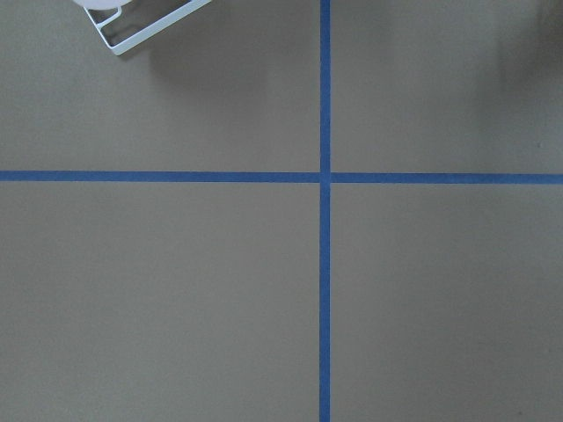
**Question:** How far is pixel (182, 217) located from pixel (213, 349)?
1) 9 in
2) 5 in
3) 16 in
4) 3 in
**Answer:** 2

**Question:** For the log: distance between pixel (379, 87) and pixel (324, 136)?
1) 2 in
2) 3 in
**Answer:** 2

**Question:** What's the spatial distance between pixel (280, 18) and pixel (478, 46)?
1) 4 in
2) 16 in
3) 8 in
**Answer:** 3

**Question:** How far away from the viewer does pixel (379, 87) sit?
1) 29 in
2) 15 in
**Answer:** 2

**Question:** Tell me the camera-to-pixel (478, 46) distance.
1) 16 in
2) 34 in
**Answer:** 1

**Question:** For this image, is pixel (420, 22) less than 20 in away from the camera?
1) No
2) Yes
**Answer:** 2

